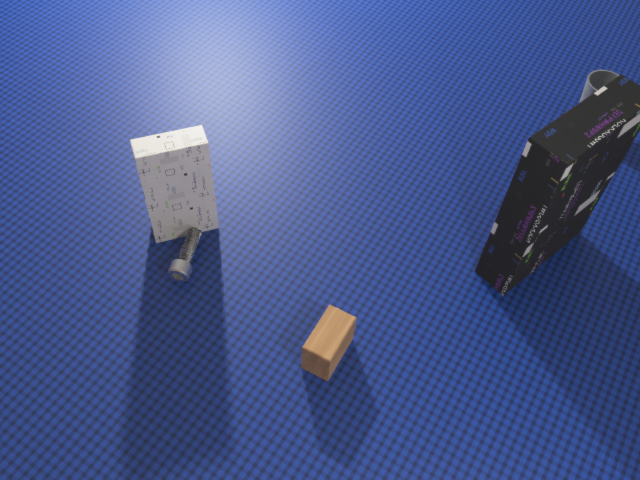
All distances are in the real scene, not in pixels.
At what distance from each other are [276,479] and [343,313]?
21.9 centimetres

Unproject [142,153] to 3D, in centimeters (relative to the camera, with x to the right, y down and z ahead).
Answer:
(-22.7, -11.1, 85.1)

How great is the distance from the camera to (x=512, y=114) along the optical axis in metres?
1.196

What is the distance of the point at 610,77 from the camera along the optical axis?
112.9 centimetres

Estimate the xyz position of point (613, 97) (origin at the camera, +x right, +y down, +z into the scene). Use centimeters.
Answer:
(35.9, -17.5, 81.3)

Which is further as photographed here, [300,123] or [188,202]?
[300,123]

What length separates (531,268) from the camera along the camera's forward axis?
96.6cm

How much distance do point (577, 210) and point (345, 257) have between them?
0.333m

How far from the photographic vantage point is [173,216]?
95.5 centimetres

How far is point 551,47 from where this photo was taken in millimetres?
1321

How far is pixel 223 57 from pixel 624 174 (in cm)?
74.7

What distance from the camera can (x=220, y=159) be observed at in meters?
1.097

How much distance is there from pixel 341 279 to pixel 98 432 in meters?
0.382

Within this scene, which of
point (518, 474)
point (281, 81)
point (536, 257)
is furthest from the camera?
point (281, 81)

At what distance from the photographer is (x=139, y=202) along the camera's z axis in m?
1.035

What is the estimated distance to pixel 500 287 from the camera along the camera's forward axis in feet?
3.127

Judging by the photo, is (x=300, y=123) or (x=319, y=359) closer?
(x=319, y=359)
